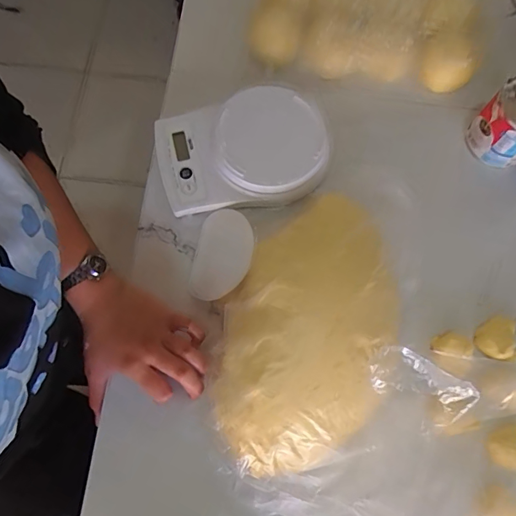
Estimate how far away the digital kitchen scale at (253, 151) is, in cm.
49.0
